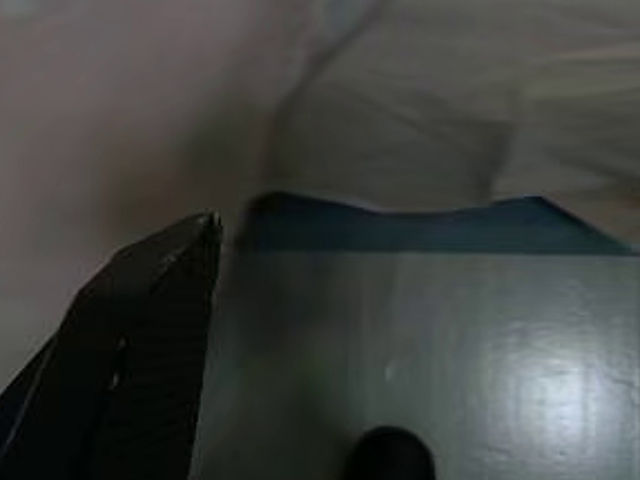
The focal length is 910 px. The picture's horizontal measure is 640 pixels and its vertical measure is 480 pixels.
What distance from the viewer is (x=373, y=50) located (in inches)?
11.65

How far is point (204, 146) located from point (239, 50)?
0.96 inches

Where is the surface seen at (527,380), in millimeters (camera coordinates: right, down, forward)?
(162, 108, 706)

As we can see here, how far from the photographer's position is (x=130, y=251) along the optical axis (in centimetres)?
10.6

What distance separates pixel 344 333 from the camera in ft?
2.390

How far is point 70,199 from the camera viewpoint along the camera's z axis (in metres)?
0.204

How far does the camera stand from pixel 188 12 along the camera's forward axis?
198mm

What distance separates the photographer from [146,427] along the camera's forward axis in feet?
0.295

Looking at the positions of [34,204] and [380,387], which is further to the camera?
[380,387]

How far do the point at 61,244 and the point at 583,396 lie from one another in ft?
1.865

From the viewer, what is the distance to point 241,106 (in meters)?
0.218

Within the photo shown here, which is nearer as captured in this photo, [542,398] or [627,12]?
[627,12]

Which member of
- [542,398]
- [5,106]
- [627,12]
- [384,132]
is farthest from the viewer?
[542,398]

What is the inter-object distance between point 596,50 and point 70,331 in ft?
0.794

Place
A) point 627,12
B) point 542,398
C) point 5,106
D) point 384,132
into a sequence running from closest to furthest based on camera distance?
point 5,106
point 627,12
point 384,132
point 542,398

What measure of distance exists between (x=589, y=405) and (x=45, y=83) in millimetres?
592

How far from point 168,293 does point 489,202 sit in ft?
1.159

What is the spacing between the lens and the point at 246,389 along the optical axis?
2.461 feet

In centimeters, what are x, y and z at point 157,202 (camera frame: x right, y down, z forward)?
(-3.8, -0.9, 21.5)

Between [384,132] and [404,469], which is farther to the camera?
[404,469]

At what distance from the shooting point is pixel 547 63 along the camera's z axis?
29.4cm

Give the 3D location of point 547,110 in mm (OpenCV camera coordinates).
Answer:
(82, -47, 316)

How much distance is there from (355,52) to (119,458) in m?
0.231
